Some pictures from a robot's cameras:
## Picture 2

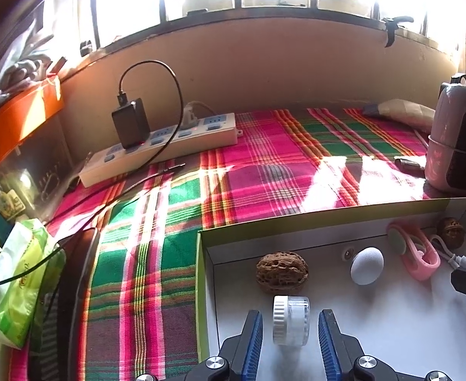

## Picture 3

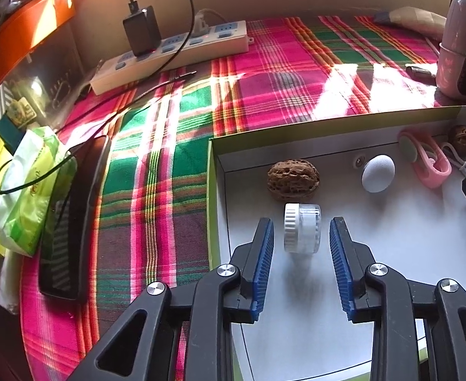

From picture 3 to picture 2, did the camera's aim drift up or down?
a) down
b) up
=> b) up
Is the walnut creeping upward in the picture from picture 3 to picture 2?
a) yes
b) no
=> b) no
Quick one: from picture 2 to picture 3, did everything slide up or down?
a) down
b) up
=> b) up
